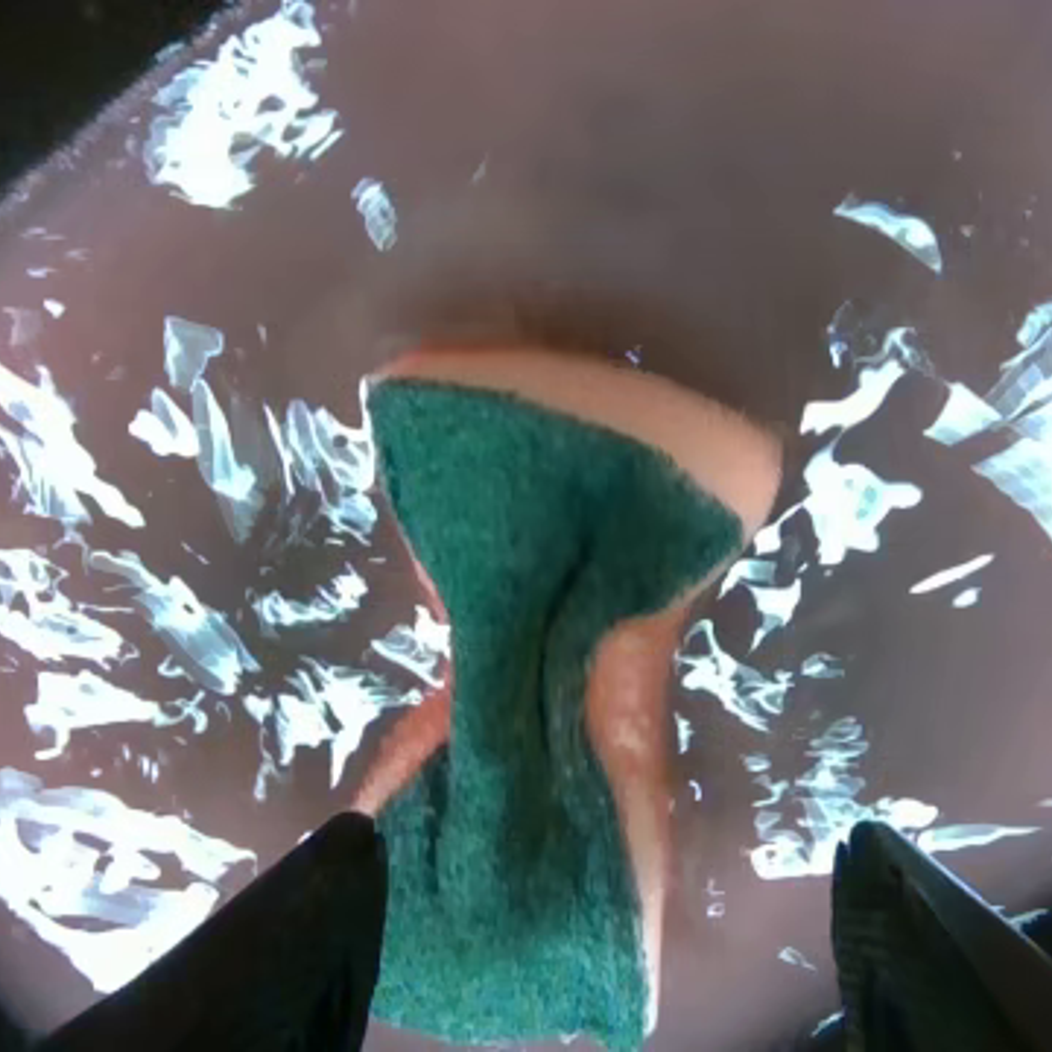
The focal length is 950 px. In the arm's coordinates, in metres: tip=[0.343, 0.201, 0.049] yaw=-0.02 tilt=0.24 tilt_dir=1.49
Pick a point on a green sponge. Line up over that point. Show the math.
Green sponge: pixel (565, 530)
Spot straight below the gripper: (599, 748)
Offset right in the picture ≈ -0.005 m
Offset up in the picture ≈ 0.029 m
Picture right, in the arm's axes = (cos(yaw), sin(yaw)) = (cos(-0.02), sin(-0.02)) = (1.000, -0.020)
Picture up, in the arm's axes = (-sin(yaw), cos(yaw)) = (0.020, 1.000)
Move = offset right · picture right + offset up · picture up = -0.005 · (1.000, -0.020) + 0.029 · (0.020, 1.000) = (-0.004, 0.029) m
Target = tip + move = (0.343, 0.201) + (-0.004, 0.029) = (0.339, 0.230) m
Length of the move = √((-0.004)² + 0.029²) = 0.029 m
Lined up to begin with (within 0.02 m)? 0.029 ≥ 0.02, so no
